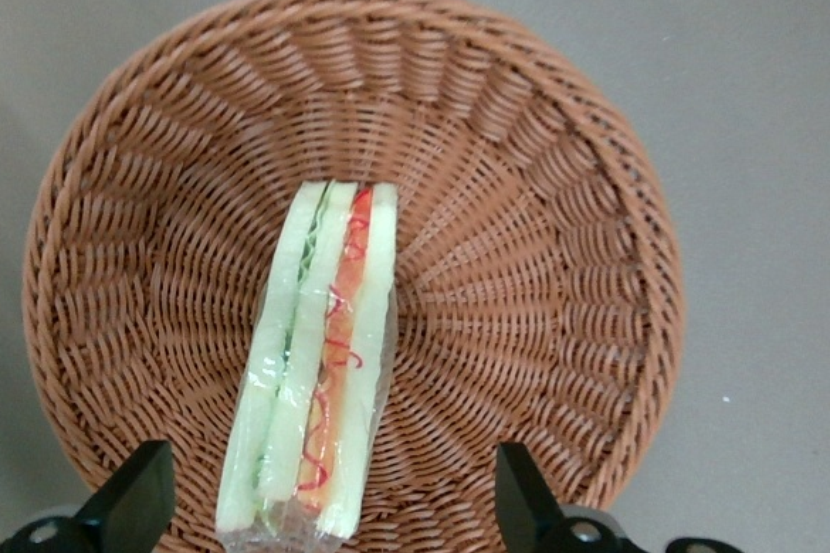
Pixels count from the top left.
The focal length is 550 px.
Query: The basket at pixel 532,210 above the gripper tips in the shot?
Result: Yes
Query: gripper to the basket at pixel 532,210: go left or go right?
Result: Right
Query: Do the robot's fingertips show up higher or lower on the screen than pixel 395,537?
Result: Higher
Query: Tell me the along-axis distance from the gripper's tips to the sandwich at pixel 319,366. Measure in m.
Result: Roughly 0.042 m
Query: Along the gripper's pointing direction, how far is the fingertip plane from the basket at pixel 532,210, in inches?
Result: Roughly 4.7 in
